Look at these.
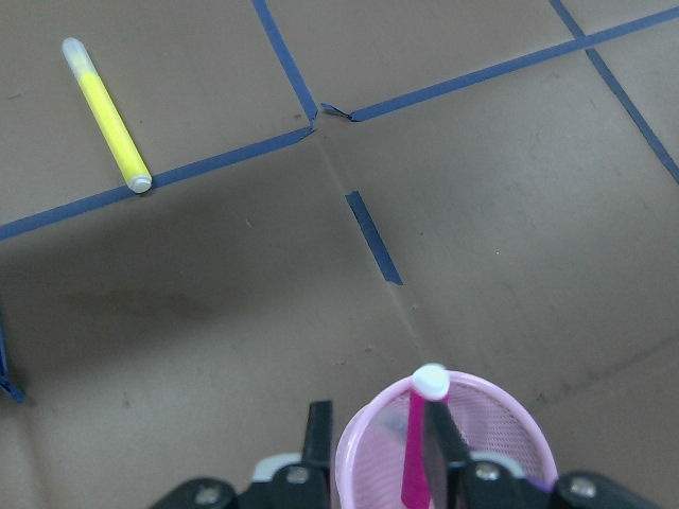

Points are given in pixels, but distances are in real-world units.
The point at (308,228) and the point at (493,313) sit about 13.7 cm from each other.
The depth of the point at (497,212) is 35.0 cm.
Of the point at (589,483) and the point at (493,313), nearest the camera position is the point at (589,483).
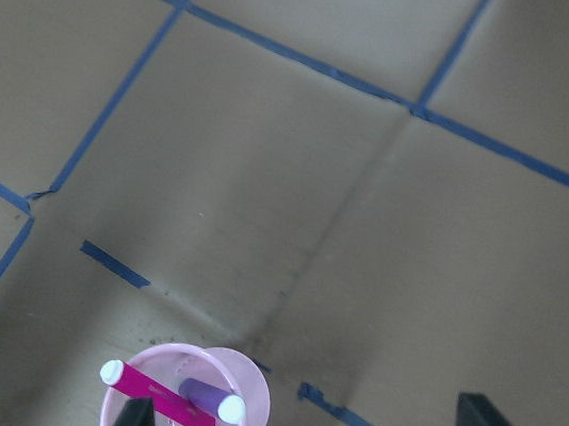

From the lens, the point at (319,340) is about 37.5 cm away.
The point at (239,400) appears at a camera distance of 26.8 cm.
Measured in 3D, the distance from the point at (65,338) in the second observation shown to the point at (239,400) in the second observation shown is 21.1 cm.
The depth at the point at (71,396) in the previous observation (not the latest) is 28.7 cm.
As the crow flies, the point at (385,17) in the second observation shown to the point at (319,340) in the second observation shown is 27.9 cm.
